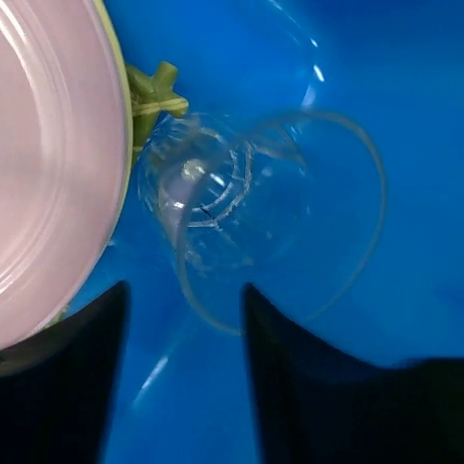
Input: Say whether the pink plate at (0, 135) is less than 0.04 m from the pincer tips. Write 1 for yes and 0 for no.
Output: 0
